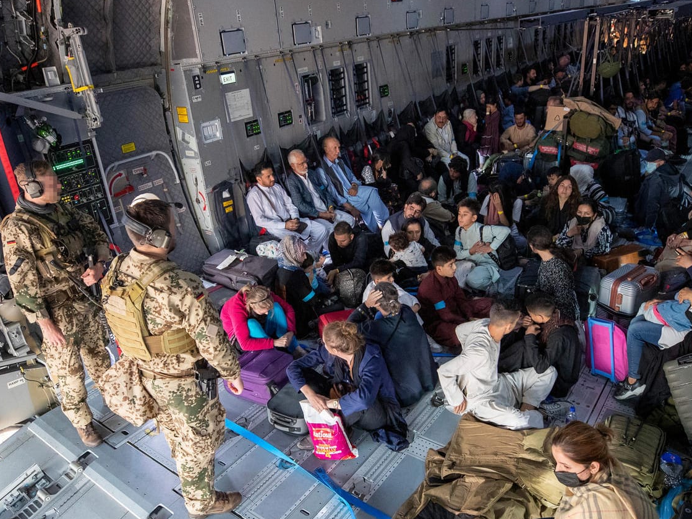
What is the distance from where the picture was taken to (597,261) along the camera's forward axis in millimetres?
5809

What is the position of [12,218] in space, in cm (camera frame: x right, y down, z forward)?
(-214, -26, 355)

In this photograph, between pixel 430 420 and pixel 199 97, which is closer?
pixel 430 420

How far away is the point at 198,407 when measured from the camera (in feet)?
10.6

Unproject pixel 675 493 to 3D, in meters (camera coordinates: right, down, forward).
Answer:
(1.93, 1.38, 3.33)

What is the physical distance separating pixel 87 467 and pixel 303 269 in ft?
9.40

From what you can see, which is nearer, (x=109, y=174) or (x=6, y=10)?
(x=6, y=10)

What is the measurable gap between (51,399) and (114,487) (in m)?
1.42

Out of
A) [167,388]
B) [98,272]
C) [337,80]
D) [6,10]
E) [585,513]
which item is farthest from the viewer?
[337,80]

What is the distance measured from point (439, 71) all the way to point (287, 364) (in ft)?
28.6

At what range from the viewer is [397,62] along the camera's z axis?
1013 cm

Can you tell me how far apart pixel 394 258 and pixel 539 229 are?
5.10ft

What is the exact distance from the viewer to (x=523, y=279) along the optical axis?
5.17 metres

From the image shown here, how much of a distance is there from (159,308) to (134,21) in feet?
14.1

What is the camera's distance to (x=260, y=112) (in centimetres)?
743

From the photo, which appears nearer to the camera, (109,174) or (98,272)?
(98,272)

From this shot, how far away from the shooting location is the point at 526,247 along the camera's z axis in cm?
610

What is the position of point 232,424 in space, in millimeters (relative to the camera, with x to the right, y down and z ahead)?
(-875, 1264, 4235)

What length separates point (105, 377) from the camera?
3426 mm

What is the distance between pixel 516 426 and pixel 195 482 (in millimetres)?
2094

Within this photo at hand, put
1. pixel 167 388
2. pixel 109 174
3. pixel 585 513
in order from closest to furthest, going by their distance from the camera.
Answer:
pixel 585 513, pixel 167 388, pixel 109 174

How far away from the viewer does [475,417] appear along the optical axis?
3848 mm

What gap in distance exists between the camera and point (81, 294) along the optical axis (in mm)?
3898
